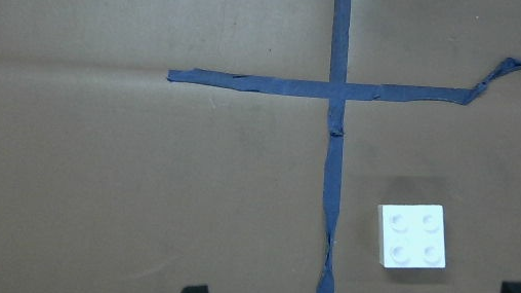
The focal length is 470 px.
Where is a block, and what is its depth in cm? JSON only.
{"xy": [411, 230], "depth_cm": 25.1}
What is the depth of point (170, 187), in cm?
27.8
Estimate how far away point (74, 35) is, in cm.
29.6
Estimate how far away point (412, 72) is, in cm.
28.7
